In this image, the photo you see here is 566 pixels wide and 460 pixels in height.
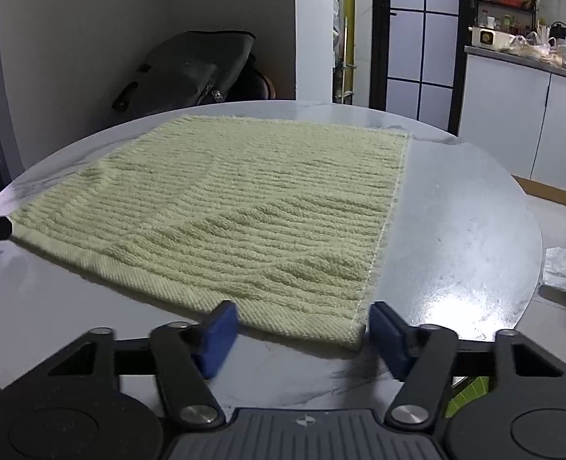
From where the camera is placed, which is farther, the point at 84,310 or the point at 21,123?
the point at 21,123

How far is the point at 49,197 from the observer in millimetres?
303

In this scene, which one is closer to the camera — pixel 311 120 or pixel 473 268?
pixel 473 268

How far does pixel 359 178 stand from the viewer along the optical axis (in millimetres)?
307

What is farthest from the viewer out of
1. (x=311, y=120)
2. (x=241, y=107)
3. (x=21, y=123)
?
(x=21, y=123)

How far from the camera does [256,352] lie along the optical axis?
0.156 m

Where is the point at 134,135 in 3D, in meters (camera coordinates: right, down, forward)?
(-0.209, -0.130, 0.460)

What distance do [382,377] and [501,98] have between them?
2.020 m

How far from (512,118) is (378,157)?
1812 mm

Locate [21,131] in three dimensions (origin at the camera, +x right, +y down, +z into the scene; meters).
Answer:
(-0.710, -0.258, 0.752)

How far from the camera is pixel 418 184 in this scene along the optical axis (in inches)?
11.73

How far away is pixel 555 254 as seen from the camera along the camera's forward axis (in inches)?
44.28

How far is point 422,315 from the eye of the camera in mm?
170

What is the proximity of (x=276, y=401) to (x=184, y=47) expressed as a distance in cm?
100.4

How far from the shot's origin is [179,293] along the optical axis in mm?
189

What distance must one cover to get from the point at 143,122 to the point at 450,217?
473mm

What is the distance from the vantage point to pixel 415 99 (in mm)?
2408

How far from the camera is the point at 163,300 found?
7.33 inches

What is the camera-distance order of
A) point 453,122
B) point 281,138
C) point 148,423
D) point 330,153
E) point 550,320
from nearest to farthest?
point 148,423
point 330,153
point 281,138
point 550,320
point 453,122

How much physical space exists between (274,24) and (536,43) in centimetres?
163.5

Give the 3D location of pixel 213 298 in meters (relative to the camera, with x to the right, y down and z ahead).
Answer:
(-0.037, 0.036, 0.185)

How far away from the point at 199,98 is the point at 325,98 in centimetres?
46.5
